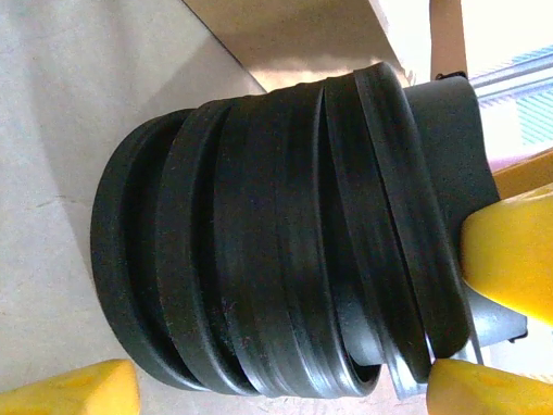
Question: does the takeout coffee seen at [251, 252] exceed 0.04 metres in distance from the camera
Answer: Yes.

Question: Depth reading at the spot at pixel [181, 219]? Reply in plain English.
Answer: About 0.095 metres from the camera.

Question: Report the point-to-point distance between the takeout coffee seen at [251, 252] and the spot at pixel [364, 87]. Reply in plain English.
Answer: About 0.043 metres.

Question: Depth check: is the spot at pixel [104, 287] in front of the spot at pixel [469, 240] from the camera's point of view?
Answer: No.

Question: In three-dimensional space, how far apart are the spot at pixel [271, 298] and the spot at pixel [342, 371]? Reply in plain English.
Answer: Around 0.022 metres, point to point.

